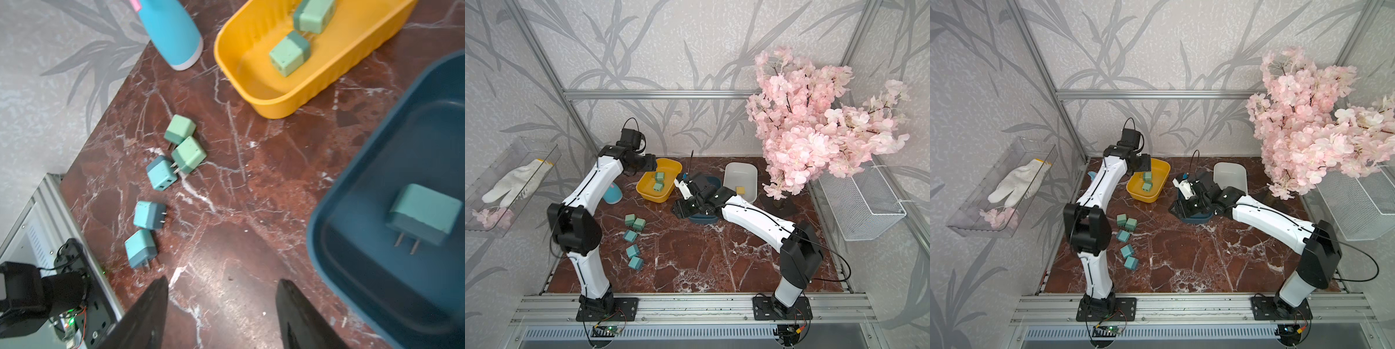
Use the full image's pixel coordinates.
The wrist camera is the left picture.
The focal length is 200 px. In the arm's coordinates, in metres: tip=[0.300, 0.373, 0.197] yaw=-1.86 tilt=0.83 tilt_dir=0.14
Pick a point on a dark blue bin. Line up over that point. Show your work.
Dark blue bin: pixel (371, 169)
Going straight down, the gripper lands at: (279, 254)
Gap right in the picture ≈ 0.114 m
Gap up in the picture ≈ 0.095 m
Picture right, in the arm's axes = (cos(yaw), sin(yaw)) = (cos(-1.86), sin(-1.86)) = (-0.285, -0.958)
Picture up, in the arm's axes = (-sin(yaw), cos(yaw)) = (0.958, -0.285)
Move = gap right · picture right + gap up · picture up = 0.114 · (-0.285, -0.958) + 0.095 · (0.958, -0.285) = (0.059, -0.136) m
New position = tip + move = (0.300, 0.373) + (0.059, -0.136) = (0.359, 0.237) m
Distance to move = √(0.059² + (-0.136)²) = 0.148 m
Lined up before moving (within 0.02 m)? 0.148 ≥ 0.02, so no
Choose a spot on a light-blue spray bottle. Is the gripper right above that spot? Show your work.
Light-blue spray bottle: pixel (171, 30)
Going straight down, the gripper lands at: (279, 254)
Gap right in the picture ≈ -0.143 m
Gap up in the picture ≈ 0.334 m
Picture right, in the arm's axes = (cos(yaw), sin(yaw)) = (cos(-1.86), sin(-1.86)) = (-0.285, -0.958)
Picture up, in the arm's axes = (-sin(yaw), cos(yaw)) = (0.958, -0.285)
Move = gap right · picture right + gap up · picture up = -0.143 · (-0.285, -0.958) + 0.334 · (0.958, -0.285) = (0.361, 0.042) m
New position = tip + move = (0.300, 0.373) + (0.361, 0.042) = (0.661, 0.415) m
Distance to move = √(0.361² + 0.042²) = 0.363 m
Lined up (within 0.02 m)? 0.363 ≥ 0.02, so no
